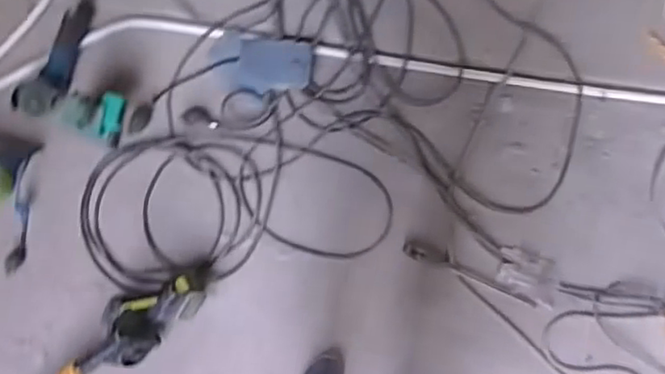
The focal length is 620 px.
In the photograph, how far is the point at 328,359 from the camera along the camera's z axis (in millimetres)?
1454

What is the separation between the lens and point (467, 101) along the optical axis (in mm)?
1554

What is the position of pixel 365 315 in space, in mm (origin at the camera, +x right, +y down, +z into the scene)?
(77, 306, 1463)

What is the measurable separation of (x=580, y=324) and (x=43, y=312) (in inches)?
51.61

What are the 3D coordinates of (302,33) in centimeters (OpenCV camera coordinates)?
(-7.6, -36.6, 153.6)

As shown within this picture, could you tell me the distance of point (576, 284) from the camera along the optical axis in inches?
58.86

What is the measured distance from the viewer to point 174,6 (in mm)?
1542

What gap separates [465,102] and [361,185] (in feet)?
1.054

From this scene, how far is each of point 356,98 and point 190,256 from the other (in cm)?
55.8

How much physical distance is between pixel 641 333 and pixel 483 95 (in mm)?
661

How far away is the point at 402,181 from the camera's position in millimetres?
1512

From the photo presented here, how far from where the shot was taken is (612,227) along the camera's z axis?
1.516 metres

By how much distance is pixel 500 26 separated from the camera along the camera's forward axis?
1.551 m

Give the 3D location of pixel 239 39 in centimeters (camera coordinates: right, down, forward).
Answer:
(-22.8, -35.5, 153.2)

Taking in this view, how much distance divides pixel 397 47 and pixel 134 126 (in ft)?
2.202

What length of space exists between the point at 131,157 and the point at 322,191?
1.581 feet

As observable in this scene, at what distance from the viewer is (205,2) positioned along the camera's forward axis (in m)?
1.542

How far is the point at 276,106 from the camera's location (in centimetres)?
153.3
